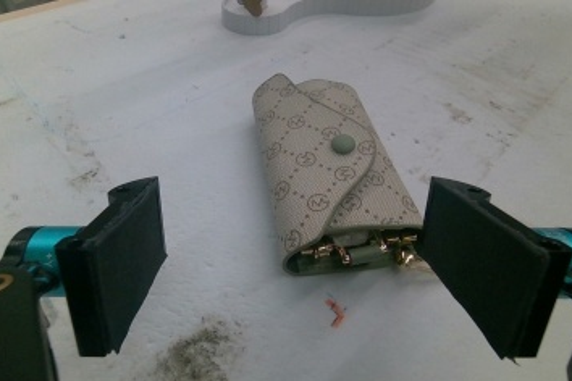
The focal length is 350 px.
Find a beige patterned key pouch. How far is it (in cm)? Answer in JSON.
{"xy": [346, 213], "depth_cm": 13.5}
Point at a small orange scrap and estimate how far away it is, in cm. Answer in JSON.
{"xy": [332, 302], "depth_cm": 13.7}
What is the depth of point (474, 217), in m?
0.083
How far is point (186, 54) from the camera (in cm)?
26.9
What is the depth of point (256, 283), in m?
0.142
